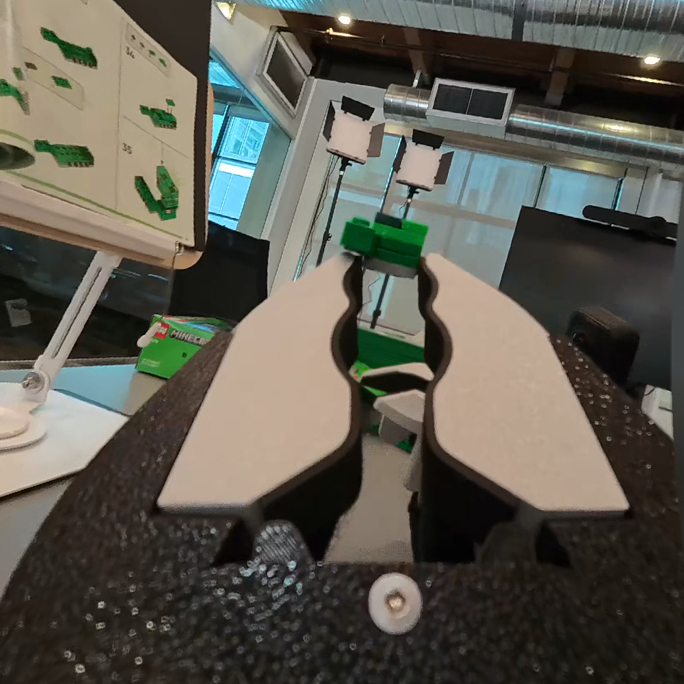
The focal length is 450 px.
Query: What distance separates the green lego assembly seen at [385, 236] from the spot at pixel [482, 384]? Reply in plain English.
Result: It's about 5.7 centimeters.
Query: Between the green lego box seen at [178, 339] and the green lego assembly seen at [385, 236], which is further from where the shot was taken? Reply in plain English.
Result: The green lego box is the more distant one.
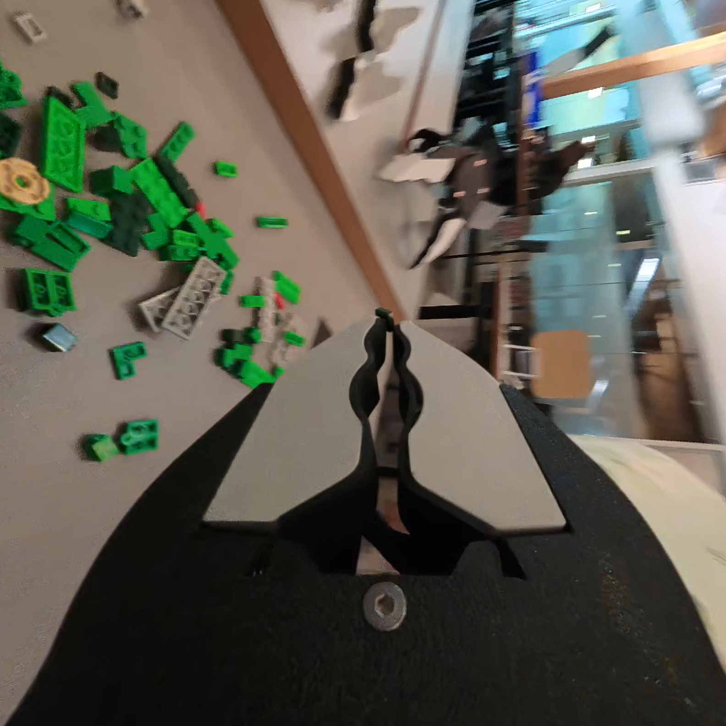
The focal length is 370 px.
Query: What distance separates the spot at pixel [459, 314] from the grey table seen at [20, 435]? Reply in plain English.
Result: It's about 224.2 centimeters.
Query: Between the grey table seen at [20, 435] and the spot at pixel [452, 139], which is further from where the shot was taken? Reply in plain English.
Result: The spot at pixel [452, 139] is the more distant one.
